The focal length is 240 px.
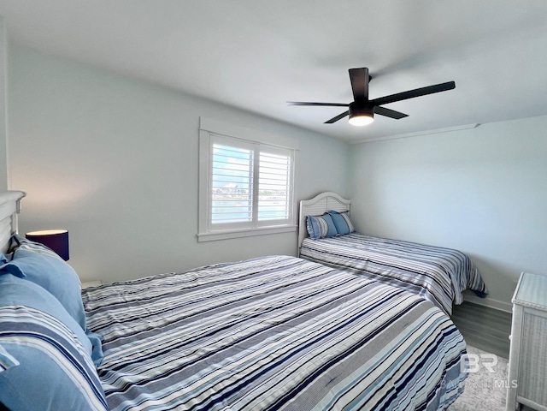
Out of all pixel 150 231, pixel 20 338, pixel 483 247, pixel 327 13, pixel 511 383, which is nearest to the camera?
pixel 20 338

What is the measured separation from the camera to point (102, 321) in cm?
119

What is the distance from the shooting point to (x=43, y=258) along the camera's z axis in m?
1.04

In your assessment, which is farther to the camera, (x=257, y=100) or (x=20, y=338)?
(x=257, y=100)

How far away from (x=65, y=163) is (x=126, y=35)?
1.11m

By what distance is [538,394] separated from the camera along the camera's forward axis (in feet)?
5.01

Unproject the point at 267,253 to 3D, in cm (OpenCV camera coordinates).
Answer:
(-8, 68, 340)

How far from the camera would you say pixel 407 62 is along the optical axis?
1.81 meters

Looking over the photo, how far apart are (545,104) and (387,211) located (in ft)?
7.18

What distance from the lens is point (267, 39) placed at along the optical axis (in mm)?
1597

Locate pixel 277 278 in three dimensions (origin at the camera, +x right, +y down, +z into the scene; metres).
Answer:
(0.03, 0.58, 1.90)

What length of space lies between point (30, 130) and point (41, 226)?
0.73 m

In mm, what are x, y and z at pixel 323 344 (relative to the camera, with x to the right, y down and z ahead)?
(222, 617, 1060)

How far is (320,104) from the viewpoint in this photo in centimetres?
201

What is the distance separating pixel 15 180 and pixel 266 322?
2.10 m

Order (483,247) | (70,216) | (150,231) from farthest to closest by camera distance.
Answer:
1. (483,247)
2. (150,231)
3. (70,216)

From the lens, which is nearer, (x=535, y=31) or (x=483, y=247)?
(x=535, y=31)

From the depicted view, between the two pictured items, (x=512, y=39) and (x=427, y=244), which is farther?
(x=427, y=244)

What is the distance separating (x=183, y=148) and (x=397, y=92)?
2213 millimetres

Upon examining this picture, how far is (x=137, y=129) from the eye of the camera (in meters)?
2.24

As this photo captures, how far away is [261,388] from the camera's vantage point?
0.81 metres

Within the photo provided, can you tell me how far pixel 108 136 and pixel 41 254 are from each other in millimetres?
1360

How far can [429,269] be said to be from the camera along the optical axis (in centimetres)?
241
